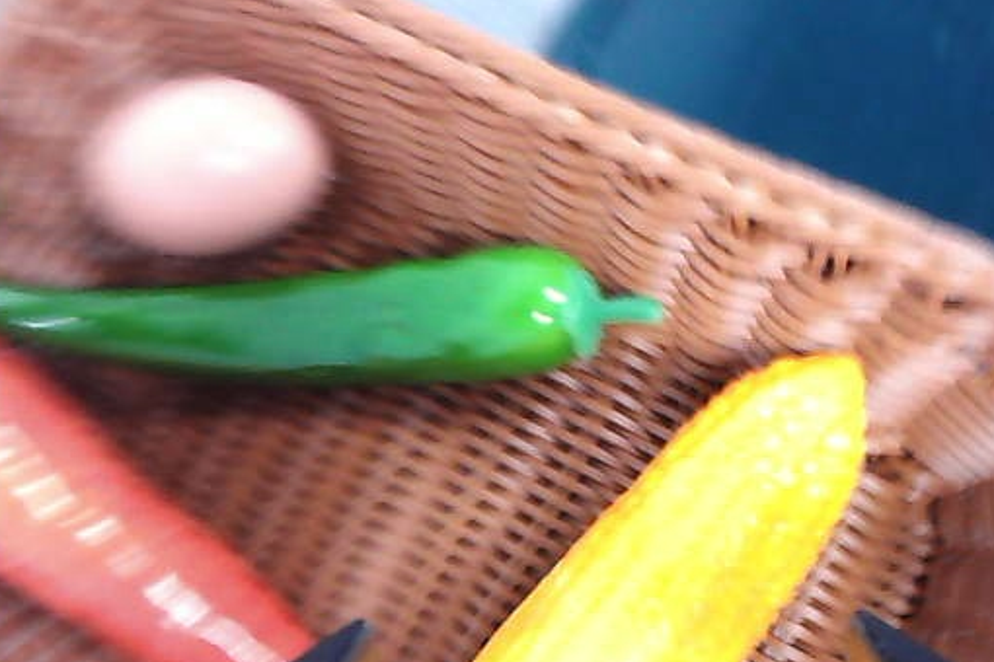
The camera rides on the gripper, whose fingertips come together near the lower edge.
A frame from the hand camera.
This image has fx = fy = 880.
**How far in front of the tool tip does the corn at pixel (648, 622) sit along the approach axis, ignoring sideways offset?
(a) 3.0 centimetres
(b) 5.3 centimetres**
b

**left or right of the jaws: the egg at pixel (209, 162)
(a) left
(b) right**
a

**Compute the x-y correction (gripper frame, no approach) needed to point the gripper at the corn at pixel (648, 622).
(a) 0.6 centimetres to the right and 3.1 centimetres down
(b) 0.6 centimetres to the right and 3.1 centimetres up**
a

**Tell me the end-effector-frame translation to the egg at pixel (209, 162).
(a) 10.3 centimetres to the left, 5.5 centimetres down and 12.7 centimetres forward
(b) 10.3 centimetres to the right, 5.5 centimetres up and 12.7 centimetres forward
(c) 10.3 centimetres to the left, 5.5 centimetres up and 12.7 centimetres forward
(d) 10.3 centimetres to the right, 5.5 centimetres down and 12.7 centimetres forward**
c

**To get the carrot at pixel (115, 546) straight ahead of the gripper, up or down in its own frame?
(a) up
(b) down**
b

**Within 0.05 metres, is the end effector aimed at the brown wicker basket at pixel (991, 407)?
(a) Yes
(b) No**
b

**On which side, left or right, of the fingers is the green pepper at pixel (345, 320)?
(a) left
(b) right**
a

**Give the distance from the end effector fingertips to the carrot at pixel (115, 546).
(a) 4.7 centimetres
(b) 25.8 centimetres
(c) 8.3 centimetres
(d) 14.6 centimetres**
d

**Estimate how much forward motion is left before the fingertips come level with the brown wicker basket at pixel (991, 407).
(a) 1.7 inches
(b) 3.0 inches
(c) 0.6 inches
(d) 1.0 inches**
b

